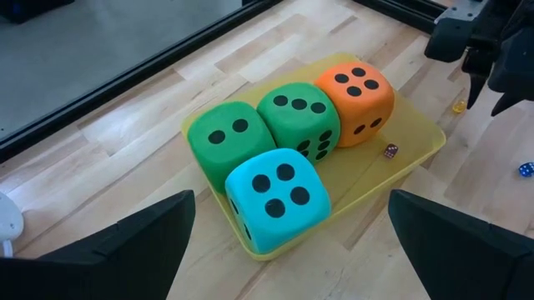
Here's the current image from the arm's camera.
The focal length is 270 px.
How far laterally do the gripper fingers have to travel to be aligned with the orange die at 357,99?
8.9 cm to the right
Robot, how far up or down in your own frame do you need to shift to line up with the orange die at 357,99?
0.7 cm up
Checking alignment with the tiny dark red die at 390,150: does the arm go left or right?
Right
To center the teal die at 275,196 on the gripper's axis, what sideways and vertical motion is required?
0.5 cm to the left and 6.1 cm down
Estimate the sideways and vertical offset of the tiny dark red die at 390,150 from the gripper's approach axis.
14.8 cm to the right and 6.3 cm down
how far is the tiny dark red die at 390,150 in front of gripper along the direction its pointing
Approximately 23.8 cm
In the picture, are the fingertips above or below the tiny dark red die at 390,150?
Below
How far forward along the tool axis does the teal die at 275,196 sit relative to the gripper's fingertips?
Approximately 11.2 cm
